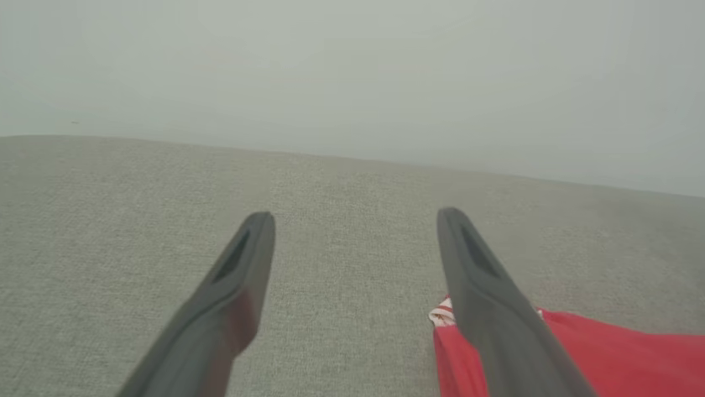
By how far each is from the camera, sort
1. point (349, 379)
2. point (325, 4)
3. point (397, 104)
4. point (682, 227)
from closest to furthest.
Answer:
point (349, 379) → point (682, 227) → point (325, 4) → point (397, 104)

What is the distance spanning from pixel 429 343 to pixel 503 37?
0.488 m

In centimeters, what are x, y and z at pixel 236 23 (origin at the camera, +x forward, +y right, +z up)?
(56.5, -15.8, 24.1)

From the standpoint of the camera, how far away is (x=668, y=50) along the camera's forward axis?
0.583 m

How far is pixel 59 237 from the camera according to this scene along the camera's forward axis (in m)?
0.304

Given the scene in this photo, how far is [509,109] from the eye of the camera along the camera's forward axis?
63.0 centimetres

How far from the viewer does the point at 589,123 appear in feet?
2.113

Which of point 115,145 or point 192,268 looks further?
point 115,145

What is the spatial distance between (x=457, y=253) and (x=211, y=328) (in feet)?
0.164

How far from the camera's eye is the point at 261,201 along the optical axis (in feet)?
1.206

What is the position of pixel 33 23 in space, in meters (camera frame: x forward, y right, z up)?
(0.566, -0.438, 0.241)

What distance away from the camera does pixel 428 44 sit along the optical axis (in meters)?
0.580

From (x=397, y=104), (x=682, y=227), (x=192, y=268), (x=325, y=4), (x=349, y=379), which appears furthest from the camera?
(x=397, y=104)

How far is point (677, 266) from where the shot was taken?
0.345 m

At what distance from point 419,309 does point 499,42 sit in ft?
1.512

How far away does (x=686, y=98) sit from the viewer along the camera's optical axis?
0.622m

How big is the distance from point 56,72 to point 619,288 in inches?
29.35

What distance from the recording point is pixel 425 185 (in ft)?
1.418

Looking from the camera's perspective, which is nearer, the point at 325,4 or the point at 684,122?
the point at 325,4

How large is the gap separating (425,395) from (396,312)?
0.188 feet

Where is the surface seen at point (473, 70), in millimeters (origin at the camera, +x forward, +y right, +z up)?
(599, 181, 191)

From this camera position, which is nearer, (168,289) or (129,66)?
(168,289)

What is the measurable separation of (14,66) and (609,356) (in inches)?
31.35
